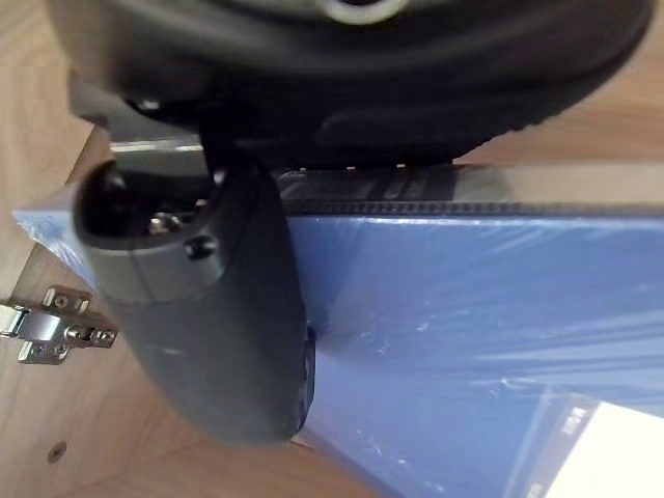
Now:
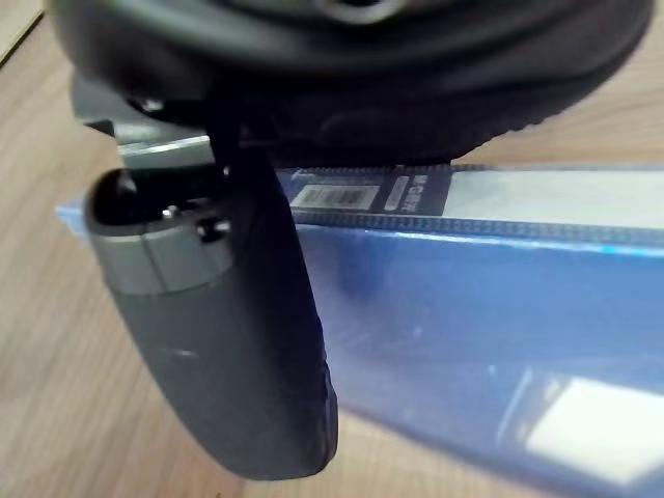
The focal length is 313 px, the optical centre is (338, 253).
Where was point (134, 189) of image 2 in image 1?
on the gripper
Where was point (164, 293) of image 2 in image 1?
on the gripper
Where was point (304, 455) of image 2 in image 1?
on the gripper
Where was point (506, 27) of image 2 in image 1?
on the gripper
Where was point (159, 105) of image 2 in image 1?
on the gripper
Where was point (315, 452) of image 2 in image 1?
on the gripper
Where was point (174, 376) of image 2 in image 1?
on the gripper
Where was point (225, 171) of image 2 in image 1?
on the gripper
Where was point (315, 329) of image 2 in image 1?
on the gripper
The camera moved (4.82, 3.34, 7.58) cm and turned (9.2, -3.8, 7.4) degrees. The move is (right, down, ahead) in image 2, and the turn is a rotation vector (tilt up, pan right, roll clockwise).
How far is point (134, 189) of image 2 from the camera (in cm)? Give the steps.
Same point in image 1: it moves with the camera, so can't triangulate
Depth by eye ≈ 4.7 cm
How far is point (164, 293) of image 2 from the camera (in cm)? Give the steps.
Same point in image 1: it moves with the camera, so can't triangulate
Depth by eye ≈ 4.4 cm
